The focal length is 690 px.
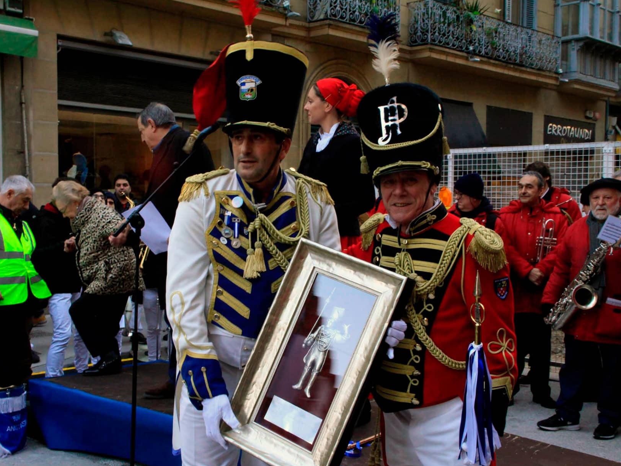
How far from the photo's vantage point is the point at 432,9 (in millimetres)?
17067

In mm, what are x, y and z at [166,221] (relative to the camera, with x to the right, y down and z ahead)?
(-939, -77, 4502)

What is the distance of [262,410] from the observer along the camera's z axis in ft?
7.96

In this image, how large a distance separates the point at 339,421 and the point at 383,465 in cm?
148

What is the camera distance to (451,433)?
252cm

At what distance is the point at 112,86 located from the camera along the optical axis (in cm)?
1202

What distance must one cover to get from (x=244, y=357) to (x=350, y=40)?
524 inches

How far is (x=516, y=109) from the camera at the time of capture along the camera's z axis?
20323 millimetres

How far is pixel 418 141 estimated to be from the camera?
2.52 meters

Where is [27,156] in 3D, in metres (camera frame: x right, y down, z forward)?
(-4.50, -1.22, 10.93)

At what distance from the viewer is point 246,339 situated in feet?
8.78

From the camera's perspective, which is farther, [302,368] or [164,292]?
[164,292]

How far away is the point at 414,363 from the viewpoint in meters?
2.56

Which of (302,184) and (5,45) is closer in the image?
(302,184)

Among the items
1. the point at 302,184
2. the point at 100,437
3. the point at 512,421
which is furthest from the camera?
the point at 512,421

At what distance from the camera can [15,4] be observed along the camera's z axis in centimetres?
1050

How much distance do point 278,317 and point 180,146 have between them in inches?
99.1

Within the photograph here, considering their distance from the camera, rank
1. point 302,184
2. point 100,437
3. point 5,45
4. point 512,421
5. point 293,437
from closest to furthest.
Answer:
point 293,437 → point 302,184 → point 100,437 → point 512,421 → point 5,45

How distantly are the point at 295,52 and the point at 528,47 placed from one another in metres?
18.8

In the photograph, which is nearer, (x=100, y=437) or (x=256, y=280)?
(x=256, y=280)

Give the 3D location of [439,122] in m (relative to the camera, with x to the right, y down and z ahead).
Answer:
(0.48, -0.41, 2.59)

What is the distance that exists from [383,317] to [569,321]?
12.8 feet

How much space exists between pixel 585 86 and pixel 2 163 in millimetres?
17593
